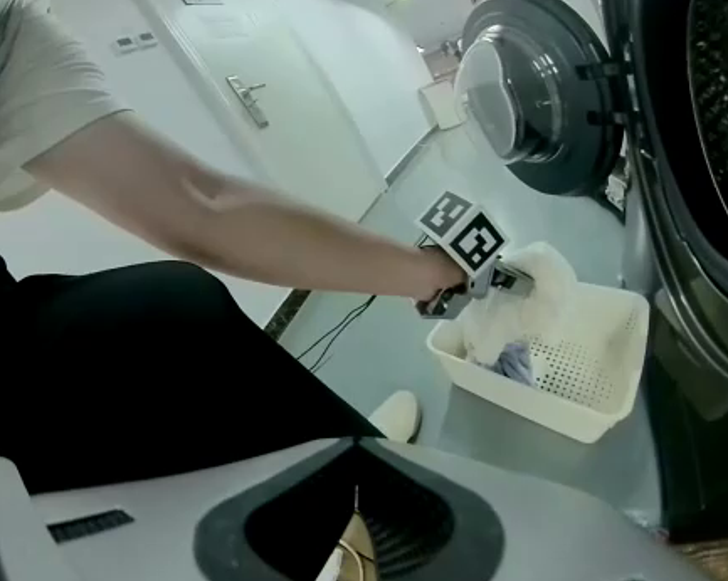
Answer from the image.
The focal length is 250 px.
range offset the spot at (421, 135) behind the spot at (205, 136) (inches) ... 70.8
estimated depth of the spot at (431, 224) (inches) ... 12.1
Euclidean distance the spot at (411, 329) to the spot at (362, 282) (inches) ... 19.1
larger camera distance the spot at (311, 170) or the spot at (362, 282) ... spot at (311, 170)
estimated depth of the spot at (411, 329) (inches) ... 29.8
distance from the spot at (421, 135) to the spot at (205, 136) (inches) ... 97.9
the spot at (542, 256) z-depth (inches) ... 13.7
